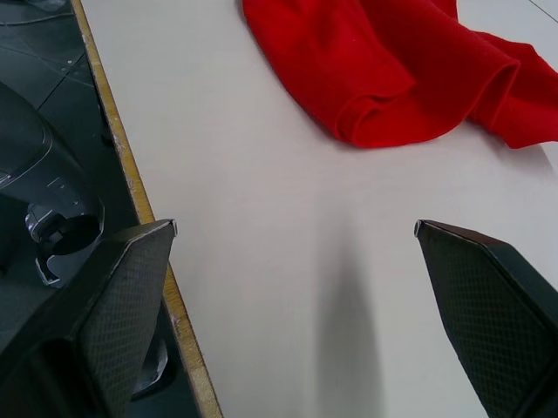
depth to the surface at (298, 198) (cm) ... 14
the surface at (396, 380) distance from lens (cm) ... 11
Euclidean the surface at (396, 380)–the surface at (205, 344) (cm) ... 6
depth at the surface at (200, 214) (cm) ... 13
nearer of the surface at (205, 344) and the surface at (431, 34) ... surface at (205, 344)
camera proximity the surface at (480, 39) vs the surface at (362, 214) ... surface at (362, 214)
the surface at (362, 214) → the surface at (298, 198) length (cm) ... 3
